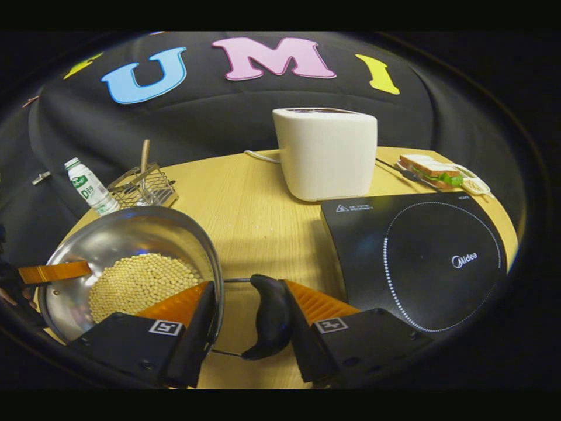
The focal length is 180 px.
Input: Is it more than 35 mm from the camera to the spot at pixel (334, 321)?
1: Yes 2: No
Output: 1
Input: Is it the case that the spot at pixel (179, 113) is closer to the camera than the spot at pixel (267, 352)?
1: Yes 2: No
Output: 2
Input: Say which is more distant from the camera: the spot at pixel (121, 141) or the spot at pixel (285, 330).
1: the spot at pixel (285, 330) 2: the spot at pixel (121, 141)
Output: 2
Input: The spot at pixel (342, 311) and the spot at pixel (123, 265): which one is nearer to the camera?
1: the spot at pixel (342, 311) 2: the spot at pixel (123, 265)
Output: 1
